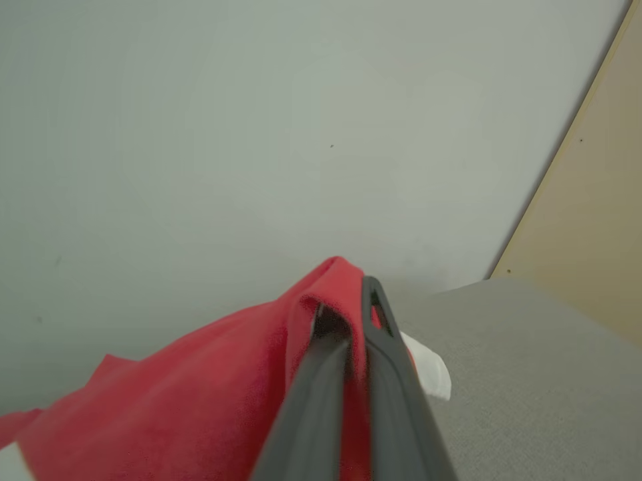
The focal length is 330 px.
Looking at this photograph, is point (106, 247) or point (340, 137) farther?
point (340, 137)

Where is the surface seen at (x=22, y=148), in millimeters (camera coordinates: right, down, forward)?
(-259, -79, 310)

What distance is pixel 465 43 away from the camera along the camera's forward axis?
18.34 inches

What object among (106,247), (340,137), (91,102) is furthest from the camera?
(340,137)

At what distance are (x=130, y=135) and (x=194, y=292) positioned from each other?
0.20 meters

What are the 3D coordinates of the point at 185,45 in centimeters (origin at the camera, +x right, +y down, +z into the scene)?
(-12.4, -17.9, 32.6)

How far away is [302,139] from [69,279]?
0.991 feet

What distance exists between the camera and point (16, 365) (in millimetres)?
382

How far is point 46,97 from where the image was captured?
0.30 metres

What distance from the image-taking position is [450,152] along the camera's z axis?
1.830 feet

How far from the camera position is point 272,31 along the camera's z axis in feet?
1.17

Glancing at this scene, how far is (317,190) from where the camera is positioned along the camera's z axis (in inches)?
18.53

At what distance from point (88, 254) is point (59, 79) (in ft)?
0.55

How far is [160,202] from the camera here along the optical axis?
38.1 cm

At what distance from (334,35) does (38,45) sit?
0.890 feet

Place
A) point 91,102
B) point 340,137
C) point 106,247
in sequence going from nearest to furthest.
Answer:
point 91,102 → point 106,247 → point 340,137

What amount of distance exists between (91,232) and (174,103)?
0.16 metres

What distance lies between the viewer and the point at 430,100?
0.49 m

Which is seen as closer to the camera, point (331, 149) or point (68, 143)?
point (68, 143)

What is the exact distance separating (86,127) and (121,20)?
9.7 cm

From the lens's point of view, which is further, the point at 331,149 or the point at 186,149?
the point at 331,149

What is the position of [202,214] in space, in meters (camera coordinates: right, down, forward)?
(-0.138, -0.030, 0.408)

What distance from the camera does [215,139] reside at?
378mm
